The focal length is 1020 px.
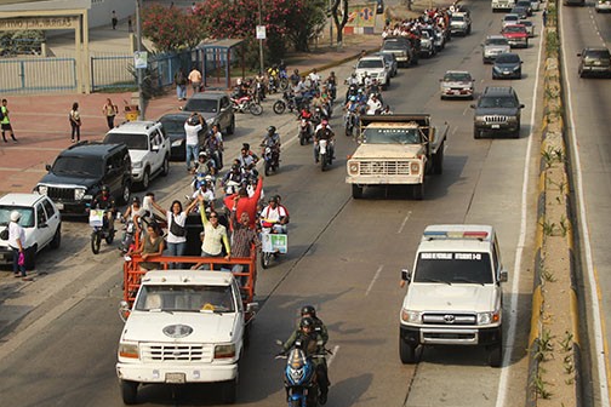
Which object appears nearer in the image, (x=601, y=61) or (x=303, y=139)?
(x=303, y=139)

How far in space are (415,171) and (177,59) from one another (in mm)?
27549

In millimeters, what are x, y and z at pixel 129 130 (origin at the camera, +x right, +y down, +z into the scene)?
(-5548, -2308, 31912)

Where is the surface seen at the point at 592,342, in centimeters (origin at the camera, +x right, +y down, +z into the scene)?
(487, 236, 1737)

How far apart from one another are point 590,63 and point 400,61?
459 inches

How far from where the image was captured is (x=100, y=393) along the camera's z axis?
1505 cm

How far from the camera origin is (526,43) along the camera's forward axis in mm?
70326

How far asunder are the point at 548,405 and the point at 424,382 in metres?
2.22

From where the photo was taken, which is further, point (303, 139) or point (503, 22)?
point (503, 22)

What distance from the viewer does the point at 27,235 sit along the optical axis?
73.6 ft

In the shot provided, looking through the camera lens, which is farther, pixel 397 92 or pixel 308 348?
pixel 397 92

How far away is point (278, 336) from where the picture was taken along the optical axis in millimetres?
17691

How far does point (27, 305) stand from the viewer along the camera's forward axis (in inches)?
787

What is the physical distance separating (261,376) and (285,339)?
5.94ft

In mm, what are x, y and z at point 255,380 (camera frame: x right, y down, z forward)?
(-771, 2724, 15563)

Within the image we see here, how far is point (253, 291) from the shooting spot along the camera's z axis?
720 inches

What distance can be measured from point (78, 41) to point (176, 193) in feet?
65.4

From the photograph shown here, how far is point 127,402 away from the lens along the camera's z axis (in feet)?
47.6

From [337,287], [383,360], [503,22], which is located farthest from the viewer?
[503,22]

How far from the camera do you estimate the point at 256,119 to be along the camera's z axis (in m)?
44.6

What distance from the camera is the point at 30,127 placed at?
4046 cm

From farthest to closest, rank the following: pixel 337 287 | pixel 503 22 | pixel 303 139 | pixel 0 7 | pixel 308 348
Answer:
pixel 503 22 → pixel 0 7 → pixel 303 139 → pixel 337 287 → pixel 308 348

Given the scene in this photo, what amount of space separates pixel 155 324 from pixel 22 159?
21.3 m
